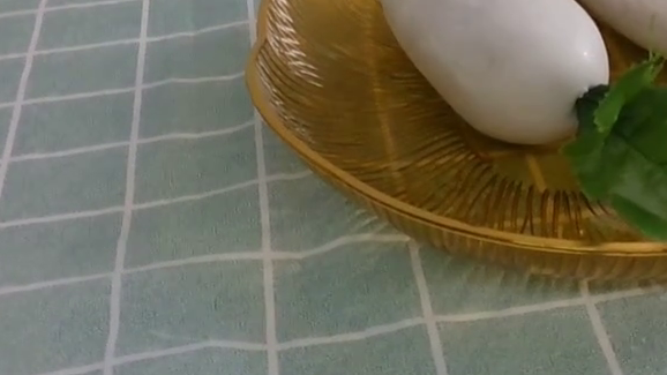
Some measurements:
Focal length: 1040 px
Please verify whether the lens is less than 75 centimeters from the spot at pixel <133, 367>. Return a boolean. true
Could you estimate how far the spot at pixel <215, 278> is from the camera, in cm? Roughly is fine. 33
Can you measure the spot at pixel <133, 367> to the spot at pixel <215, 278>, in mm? 42
